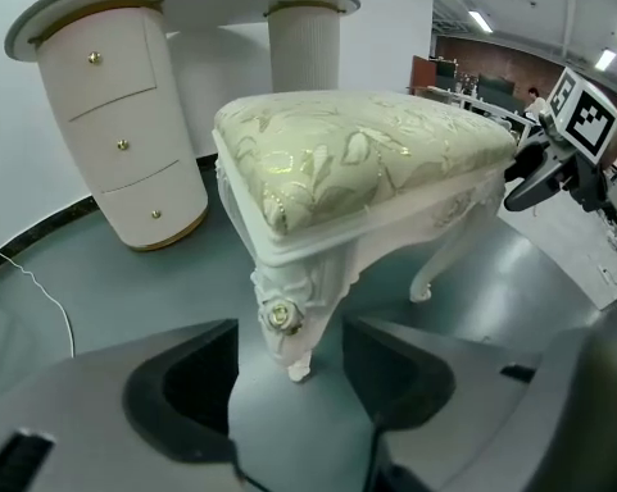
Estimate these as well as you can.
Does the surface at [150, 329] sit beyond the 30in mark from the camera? No.
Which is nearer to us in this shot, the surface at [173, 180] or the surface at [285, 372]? The surface at [285, 372].
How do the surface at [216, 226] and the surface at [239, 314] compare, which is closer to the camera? The surface at [239, 314].
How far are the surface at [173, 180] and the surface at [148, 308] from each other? 15.0in.
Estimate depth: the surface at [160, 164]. 16.7in.
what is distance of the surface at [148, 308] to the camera 16.5in.
